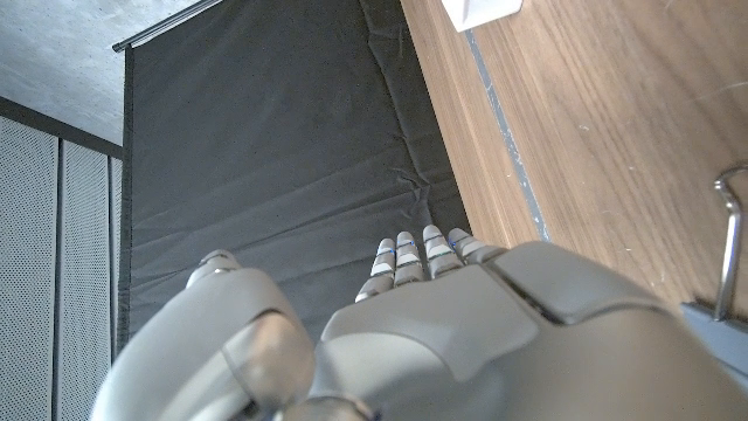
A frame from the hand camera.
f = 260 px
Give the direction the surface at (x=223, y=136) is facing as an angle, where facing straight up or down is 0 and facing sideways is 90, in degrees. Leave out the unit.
88

